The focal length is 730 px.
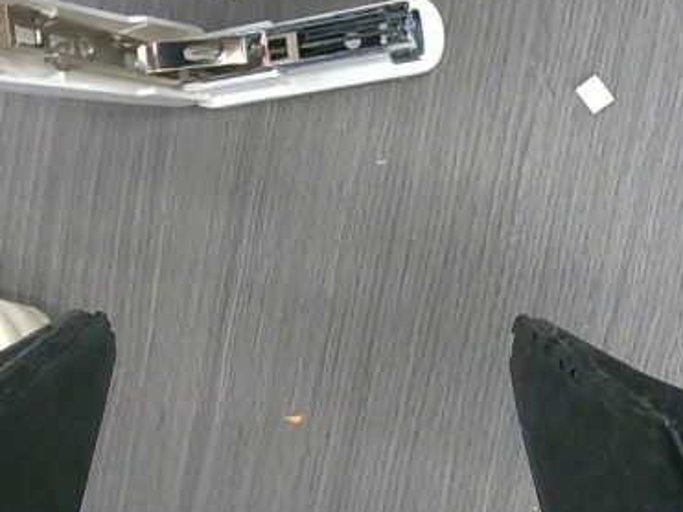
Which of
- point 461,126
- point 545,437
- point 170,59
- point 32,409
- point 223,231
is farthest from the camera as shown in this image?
point 223,231

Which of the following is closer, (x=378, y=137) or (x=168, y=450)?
(x=378, y=137)

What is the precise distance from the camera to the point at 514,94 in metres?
0.281

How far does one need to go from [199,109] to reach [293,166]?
4.8 cm

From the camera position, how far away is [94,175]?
0.317 metres

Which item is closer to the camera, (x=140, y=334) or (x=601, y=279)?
(x=601, y=279)

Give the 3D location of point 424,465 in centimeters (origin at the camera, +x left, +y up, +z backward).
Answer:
(-3.4, -8.5, -29.7)

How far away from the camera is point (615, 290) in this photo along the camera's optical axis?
0.278 metres

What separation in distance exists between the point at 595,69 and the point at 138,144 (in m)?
0.190

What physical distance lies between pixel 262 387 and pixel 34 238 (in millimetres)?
125

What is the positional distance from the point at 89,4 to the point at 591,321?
25.0 centimetres

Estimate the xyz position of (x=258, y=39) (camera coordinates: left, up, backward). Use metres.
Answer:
(0.031, 0.081, -0.270)

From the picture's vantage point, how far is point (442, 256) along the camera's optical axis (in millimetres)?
290

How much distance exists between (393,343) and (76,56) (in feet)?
0.526

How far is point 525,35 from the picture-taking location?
0.915 feet

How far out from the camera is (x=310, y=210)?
0.982 ft

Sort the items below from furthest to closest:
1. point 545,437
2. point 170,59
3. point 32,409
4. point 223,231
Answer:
point 223,231 > point 170,59 > point 545,437 > point 32,409

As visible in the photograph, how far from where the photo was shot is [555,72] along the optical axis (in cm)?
27.8

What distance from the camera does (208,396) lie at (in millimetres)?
313

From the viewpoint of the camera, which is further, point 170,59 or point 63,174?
point 63,174

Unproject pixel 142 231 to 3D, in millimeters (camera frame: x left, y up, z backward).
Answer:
(87, 11, -314)

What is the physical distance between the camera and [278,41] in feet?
0.888

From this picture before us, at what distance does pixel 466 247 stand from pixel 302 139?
8.0 centimetres
